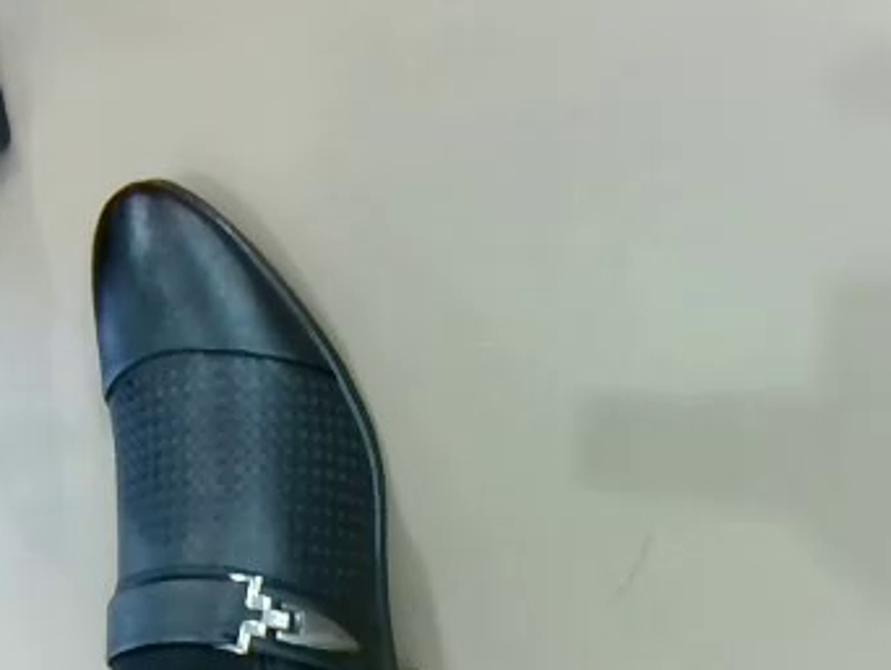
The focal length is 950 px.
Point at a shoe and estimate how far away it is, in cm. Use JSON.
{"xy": [251, 548], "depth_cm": 29.2}
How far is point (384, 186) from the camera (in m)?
0.312
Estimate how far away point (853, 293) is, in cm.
27.5
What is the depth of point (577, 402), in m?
0.310
